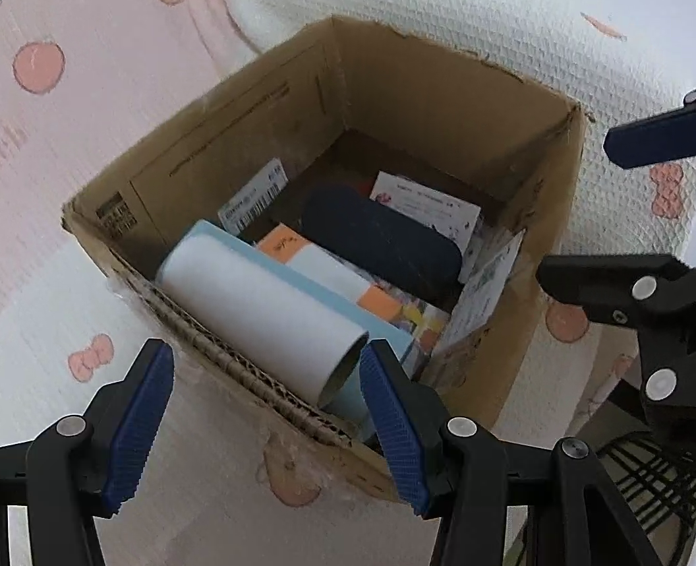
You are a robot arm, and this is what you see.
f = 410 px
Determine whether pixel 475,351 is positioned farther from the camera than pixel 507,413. nope
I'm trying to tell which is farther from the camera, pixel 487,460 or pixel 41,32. pixel 41,32
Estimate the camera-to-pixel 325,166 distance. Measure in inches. 15.8 inches
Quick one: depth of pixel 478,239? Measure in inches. 14.9 inches
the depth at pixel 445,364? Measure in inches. 10.2 inches
